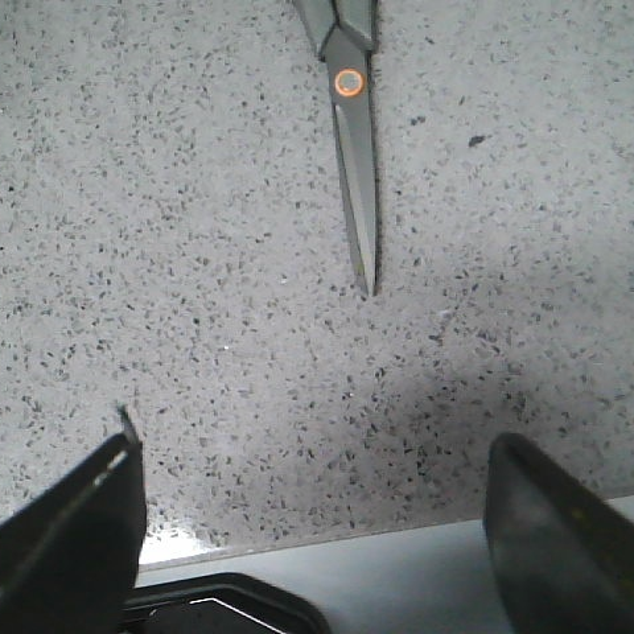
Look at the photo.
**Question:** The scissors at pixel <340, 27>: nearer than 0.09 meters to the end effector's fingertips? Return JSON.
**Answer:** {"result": false}

